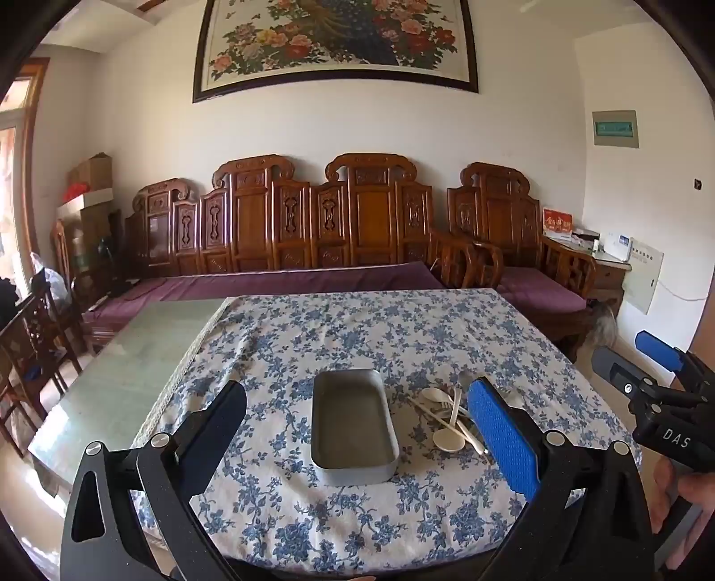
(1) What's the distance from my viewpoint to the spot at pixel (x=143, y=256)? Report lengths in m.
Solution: Roughly 1.48 m
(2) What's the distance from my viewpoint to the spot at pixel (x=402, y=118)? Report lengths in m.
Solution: Roughly 1.34 m
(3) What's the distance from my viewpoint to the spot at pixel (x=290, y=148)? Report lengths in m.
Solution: Roughly 1.39 m
